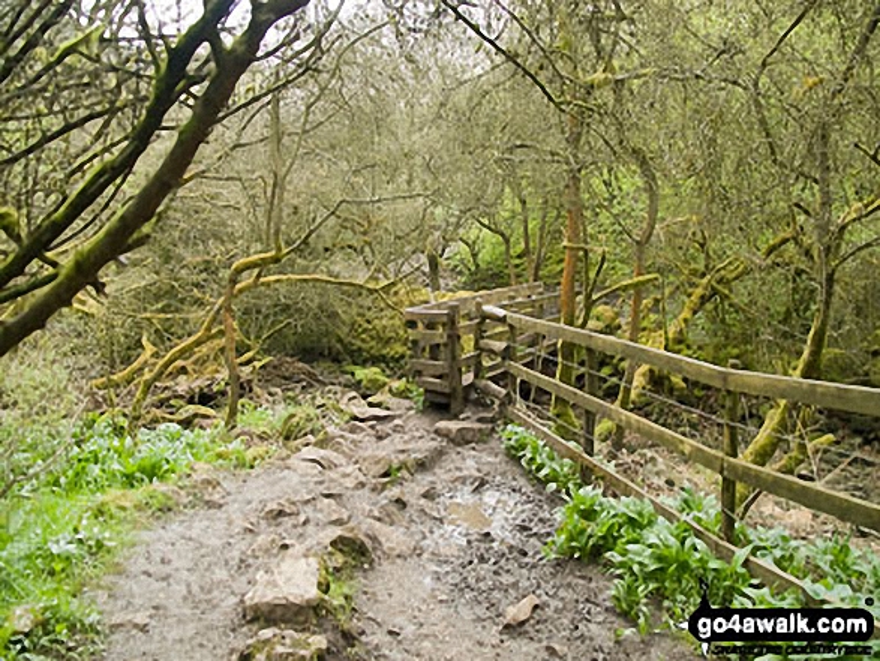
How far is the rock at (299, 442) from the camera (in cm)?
829.7
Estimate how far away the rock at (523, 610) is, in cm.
427.7
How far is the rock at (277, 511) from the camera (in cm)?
552.3
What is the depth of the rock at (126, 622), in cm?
387.7
